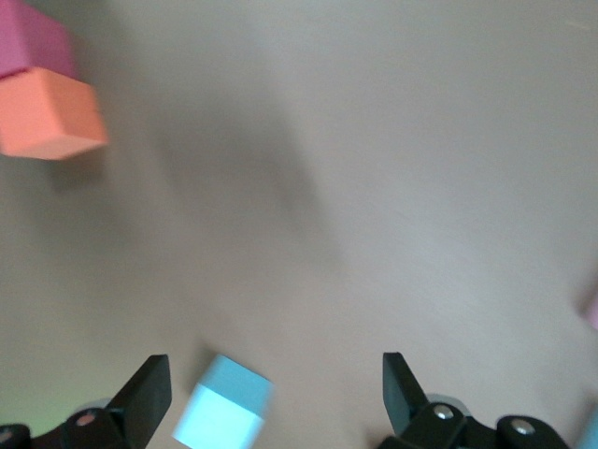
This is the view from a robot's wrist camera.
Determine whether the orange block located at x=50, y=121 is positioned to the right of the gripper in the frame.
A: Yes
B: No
B
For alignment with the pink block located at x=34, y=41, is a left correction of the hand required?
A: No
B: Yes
B
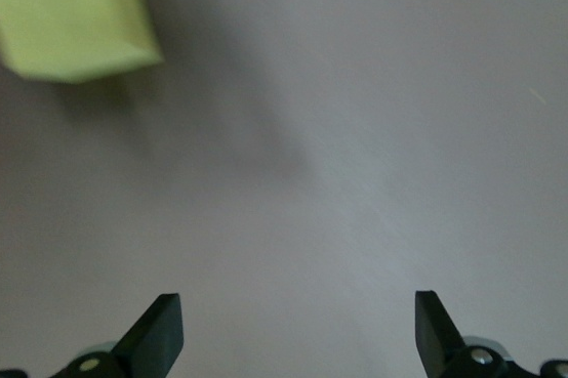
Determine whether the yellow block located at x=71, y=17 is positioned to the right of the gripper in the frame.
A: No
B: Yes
A
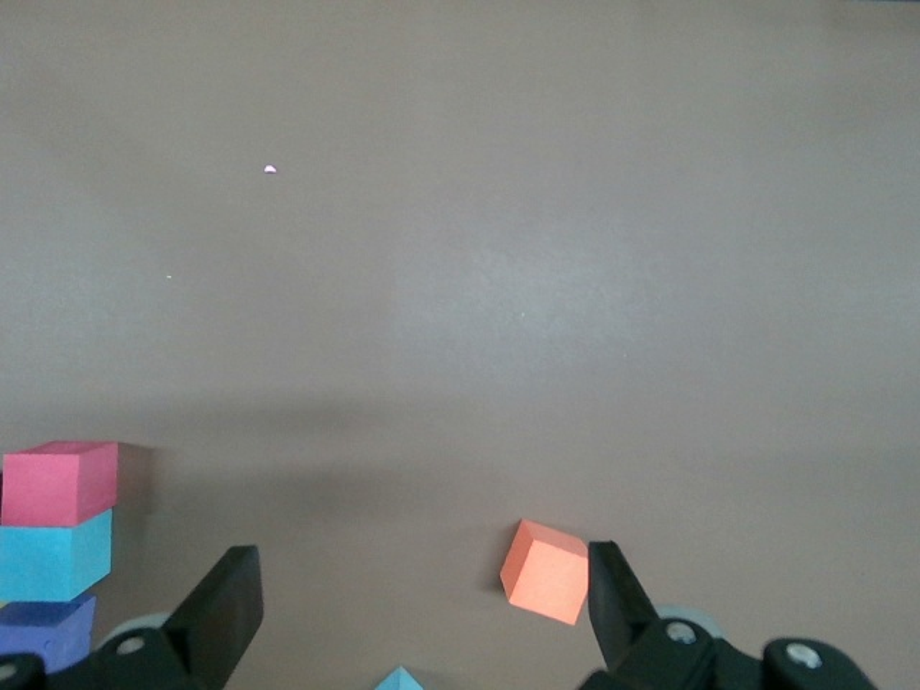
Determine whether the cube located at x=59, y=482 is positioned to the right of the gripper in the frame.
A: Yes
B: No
B
